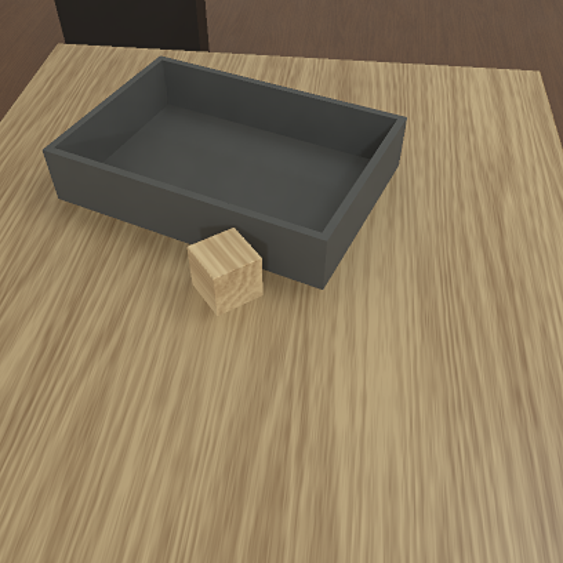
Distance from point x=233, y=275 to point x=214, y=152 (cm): 19
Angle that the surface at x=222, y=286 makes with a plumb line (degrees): 0
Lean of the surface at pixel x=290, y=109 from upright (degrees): 0
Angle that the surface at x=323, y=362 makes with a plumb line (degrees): 90
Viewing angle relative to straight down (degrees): 44
